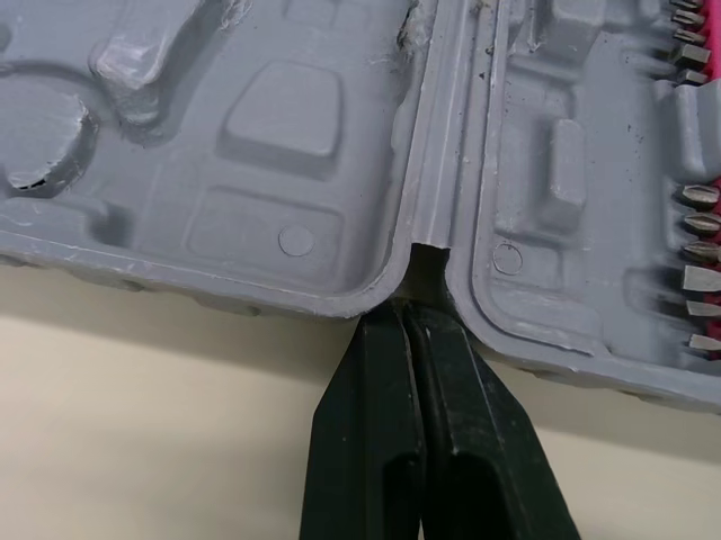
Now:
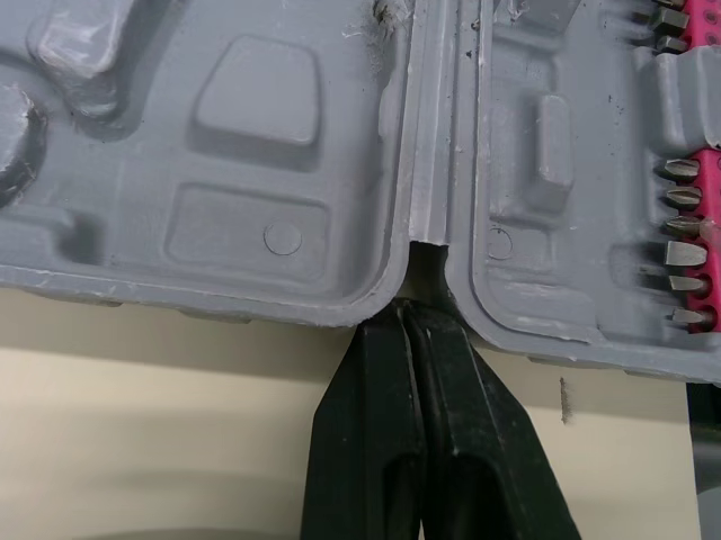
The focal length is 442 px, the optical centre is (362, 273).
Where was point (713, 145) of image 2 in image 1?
out of view
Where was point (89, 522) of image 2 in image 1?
out of view
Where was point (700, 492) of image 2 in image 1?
out of view
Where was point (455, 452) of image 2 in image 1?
on the gripper
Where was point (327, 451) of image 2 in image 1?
on the gripper
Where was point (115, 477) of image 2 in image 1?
out of view
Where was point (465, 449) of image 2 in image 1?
on the gripper
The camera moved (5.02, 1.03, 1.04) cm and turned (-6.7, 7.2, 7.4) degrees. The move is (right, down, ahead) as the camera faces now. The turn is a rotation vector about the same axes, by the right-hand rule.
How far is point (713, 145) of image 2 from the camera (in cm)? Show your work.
In image 1: out of view, so can't triangulate
Estimated depth ≈ 11.0 cm
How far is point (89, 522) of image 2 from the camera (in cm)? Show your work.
In image 1: out of view, so can't triangulate
Estimated depth ≈ 8.5 cm
